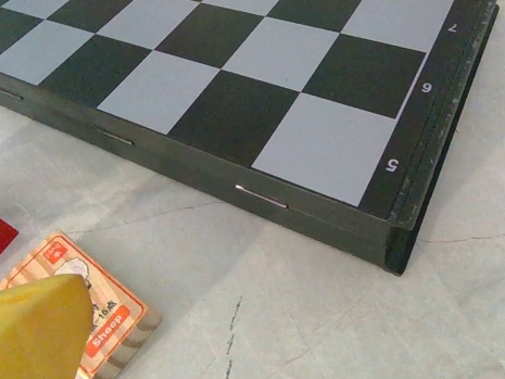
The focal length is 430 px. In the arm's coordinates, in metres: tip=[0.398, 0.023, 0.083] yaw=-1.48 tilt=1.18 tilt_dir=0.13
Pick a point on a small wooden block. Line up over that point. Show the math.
Small wooden block: pixel (116, 326)
Spot straight below the gripper: (320, 371)
Error right in the image ≈ -0.071 m
Error up in the image ≈ 0.013 m
Image right, in the arm's axes = (cos(yaw), sin(yaw)) = (cos(-1.48), sin(-1.48)) = (0.091, -0.996)
Image up, in the arm's axes = (-sin(yaw), cos(yaw)) = (0.996, 0.091)
Move = error right × image right + error up × image up = -0.071 × (0.091, -0.996) + 0.013 × (0.996, 0.091) = (0.006, 0.072) m
New position = tip + move = (0.398, 0.023) + (0.006, 0.072) = (0.404, 0.095) m
Length of the move = √(0.006² + 0.072²) = 0.072 m
Lined up already (within 0.02 m)? 0.072 ≥ 0.02, so no
